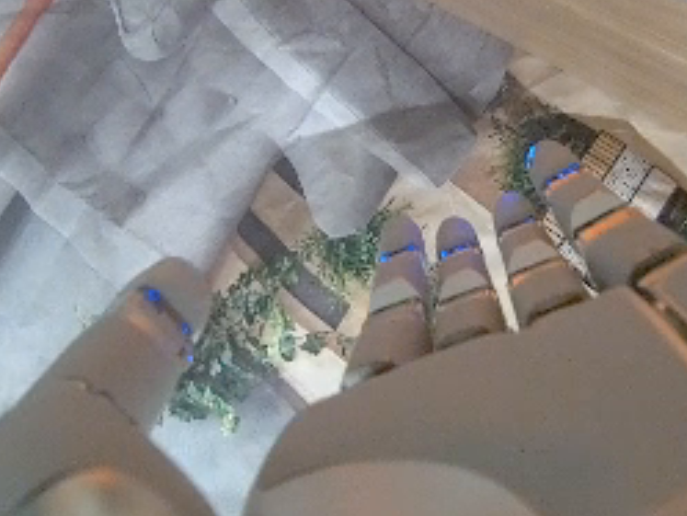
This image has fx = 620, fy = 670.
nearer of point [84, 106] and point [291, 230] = Point [291, 230]
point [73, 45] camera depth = 86.0 cm
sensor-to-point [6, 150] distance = 88.3 cm
